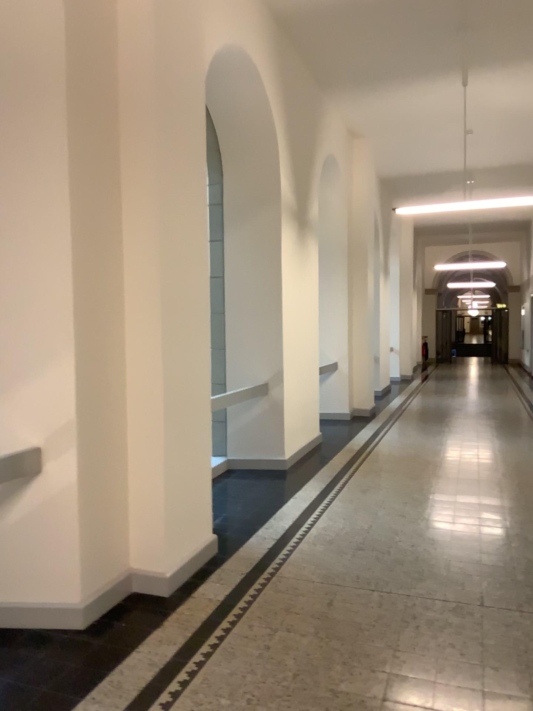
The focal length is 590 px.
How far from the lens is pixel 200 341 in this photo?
3824mm

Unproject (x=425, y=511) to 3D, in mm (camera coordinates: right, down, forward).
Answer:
(1287, 1291, 4836)

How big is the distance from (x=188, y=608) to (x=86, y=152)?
254 centimetres

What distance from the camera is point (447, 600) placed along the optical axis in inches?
131

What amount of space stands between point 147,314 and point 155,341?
17 cm

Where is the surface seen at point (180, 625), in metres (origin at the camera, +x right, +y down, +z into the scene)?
(-0.46, 1.42, 3.09)

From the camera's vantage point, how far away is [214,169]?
3977 mm

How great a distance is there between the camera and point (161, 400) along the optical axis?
3.41 meters

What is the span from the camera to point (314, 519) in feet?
15.4

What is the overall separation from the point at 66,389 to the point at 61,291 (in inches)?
19.8

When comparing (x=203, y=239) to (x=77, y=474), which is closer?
(x=77, y=474)

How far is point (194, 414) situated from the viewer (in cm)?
377

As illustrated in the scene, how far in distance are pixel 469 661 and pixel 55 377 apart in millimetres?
2441

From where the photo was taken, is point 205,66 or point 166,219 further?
point 205,66

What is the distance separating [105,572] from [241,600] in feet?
2.57

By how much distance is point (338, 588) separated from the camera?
11.4 ft

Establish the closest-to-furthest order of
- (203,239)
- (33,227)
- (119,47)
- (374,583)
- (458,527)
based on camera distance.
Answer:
(33,227)
(119,47)
(374,583)
(203,239)
(458,527)

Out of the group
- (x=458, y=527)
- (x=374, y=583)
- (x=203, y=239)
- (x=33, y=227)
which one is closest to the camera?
(x=33, y=227)

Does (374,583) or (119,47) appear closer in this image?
(119,47)

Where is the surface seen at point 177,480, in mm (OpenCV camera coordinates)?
(-540, 763, 3547)

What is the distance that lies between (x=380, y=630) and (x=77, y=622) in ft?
5.15

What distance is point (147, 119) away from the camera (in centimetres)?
333

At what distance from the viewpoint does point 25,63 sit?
2980 millimetres
